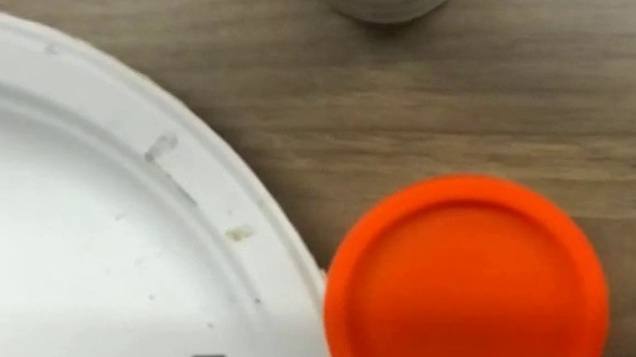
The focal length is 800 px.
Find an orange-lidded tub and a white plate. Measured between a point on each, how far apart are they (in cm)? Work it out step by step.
Orange-lidded tub: at (467, 309), depth ≈ 15.0 cm
White plate: at (26, 227), depth ≈ 20.9 cm
Difference in the image plane ≈ 10.4 cm
Depth difference = 20.9 − 15.0 = 5.9 cm
Total distance = √(difference in the image plane² + depth difference²) = √(10.4² + 5.9²) = 12.0 cm
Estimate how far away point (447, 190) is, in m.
0.145
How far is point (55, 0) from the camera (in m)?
0.200
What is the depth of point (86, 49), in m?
0.180
